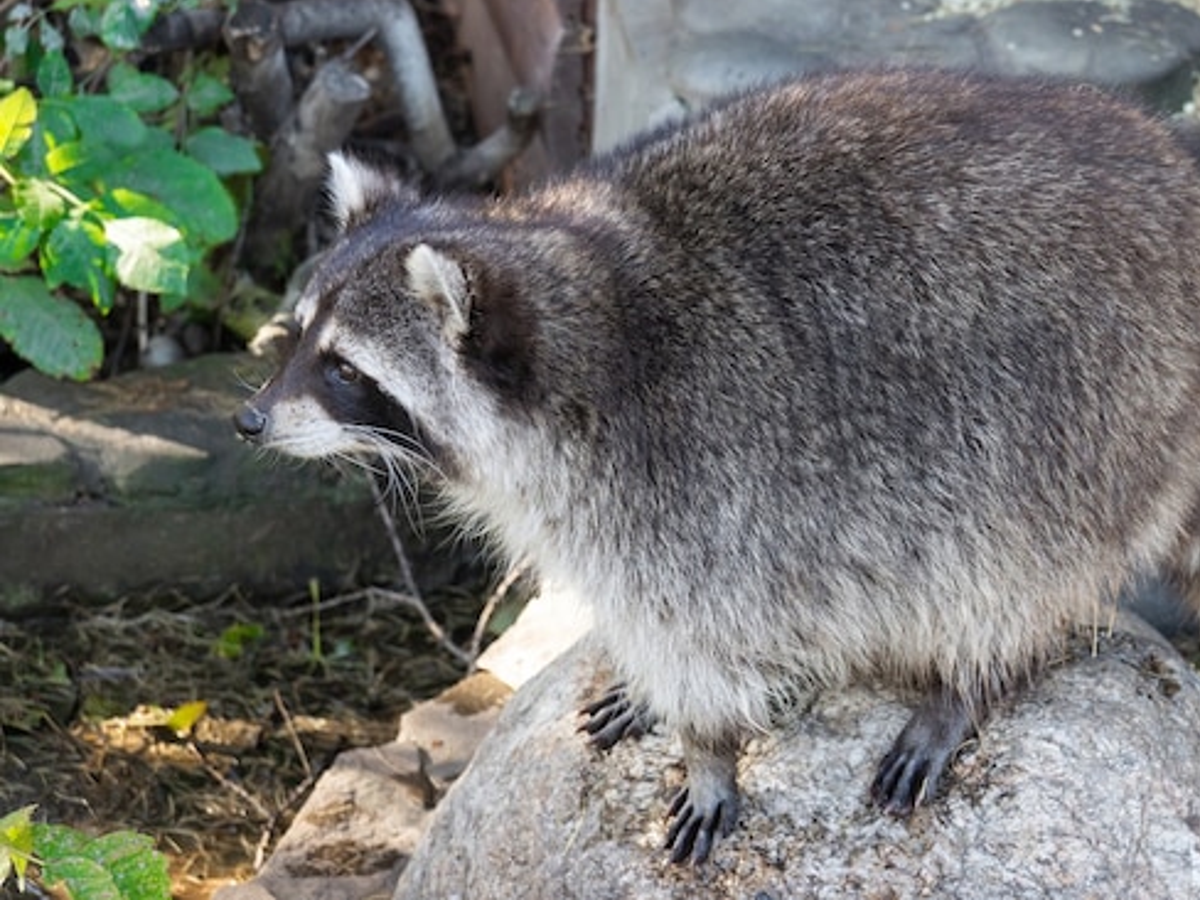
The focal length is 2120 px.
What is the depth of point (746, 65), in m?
4.016
